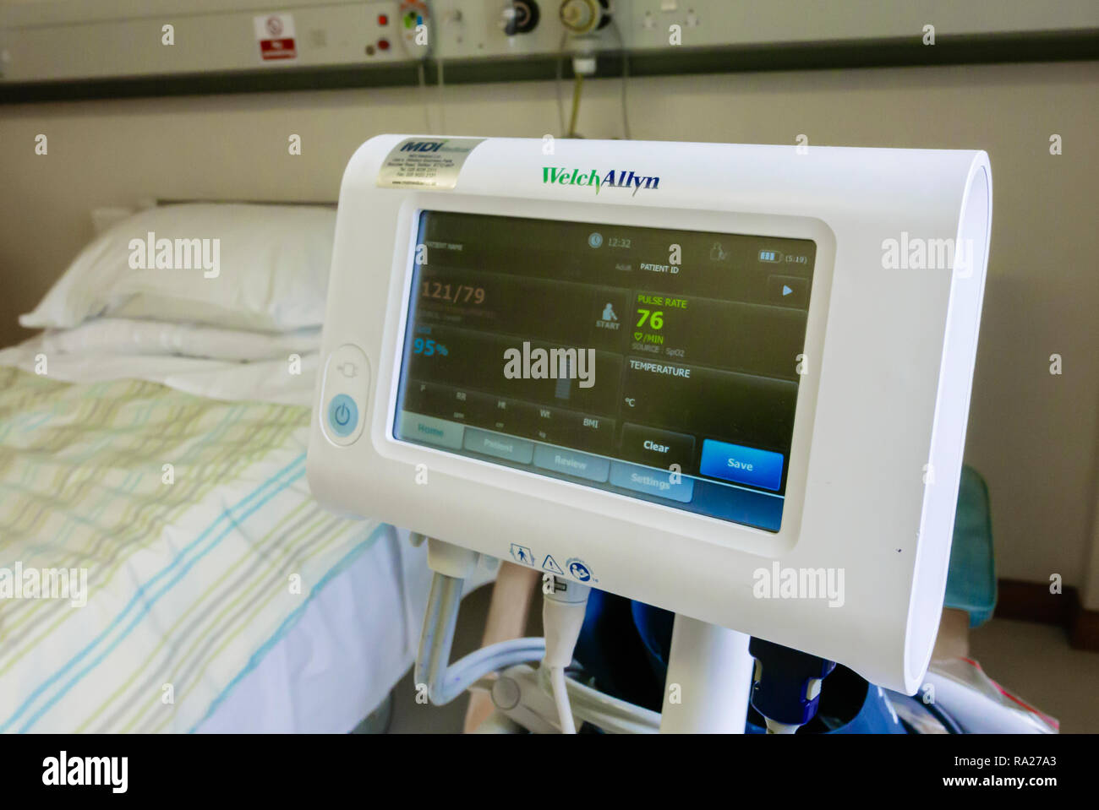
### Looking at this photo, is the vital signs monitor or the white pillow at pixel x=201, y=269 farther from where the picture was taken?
white pillow

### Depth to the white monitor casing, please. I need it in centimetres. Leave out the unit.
33.3

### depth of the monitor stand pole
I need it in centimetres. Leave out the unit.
40.9

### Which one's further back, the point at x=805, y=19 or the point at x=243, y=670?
point at x=805, y=19

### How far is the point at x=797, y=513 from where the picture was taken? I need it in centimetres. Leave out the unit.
34.5

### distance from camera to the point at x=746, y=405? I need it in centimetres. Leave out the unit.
36.2

